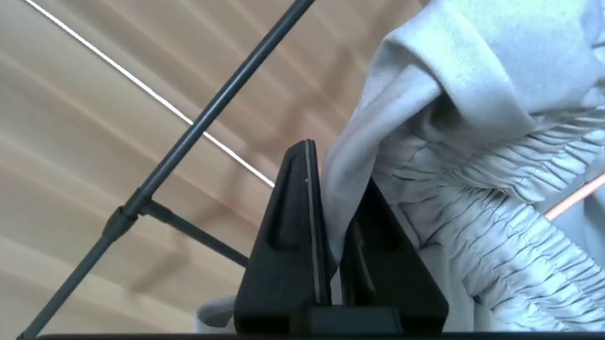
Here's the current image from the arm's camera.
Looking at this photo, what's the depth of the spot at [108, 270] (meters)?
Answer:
about 0.664 meters
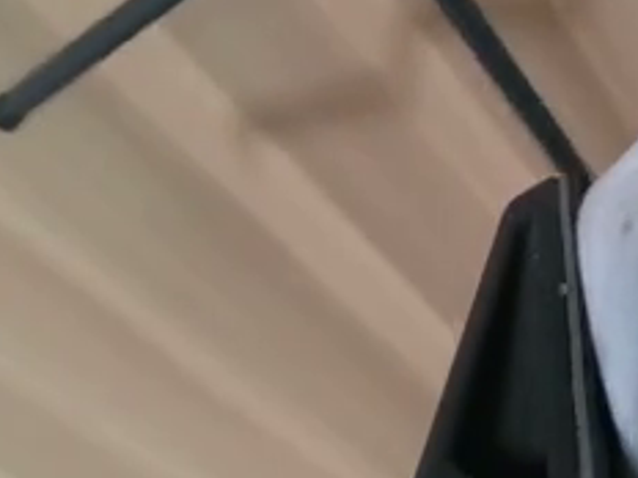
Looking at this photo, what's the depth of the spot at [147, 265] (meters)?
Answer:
about 0.906 meters
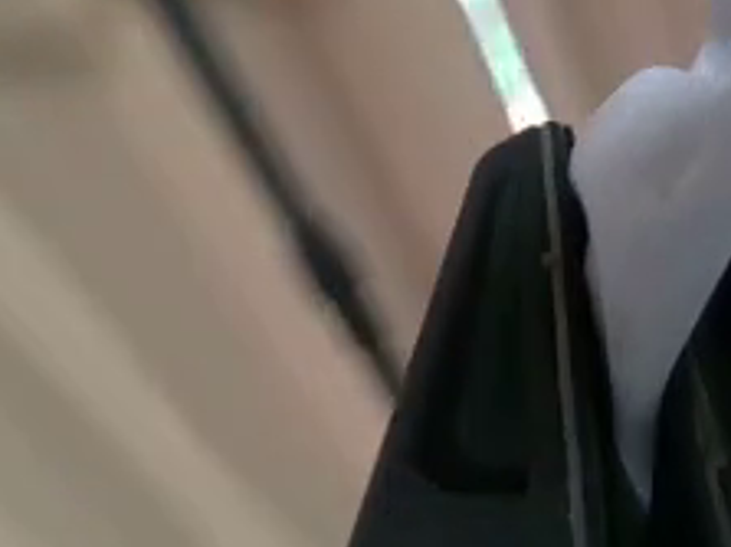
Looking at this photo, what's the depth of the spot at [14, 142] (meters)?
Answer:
about 0.770 meters
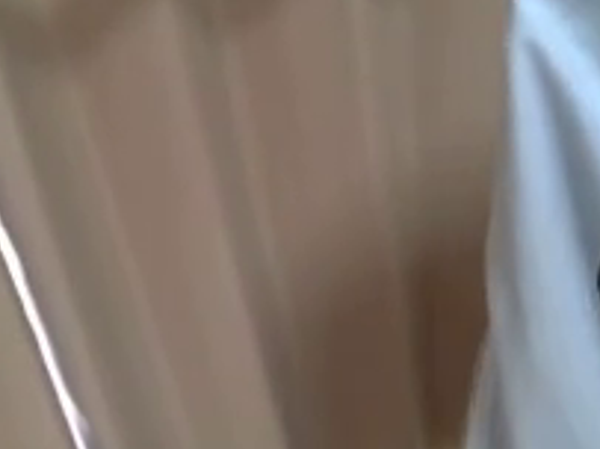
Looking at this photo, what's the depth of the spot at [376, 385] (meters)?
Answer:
about 1.057 meters
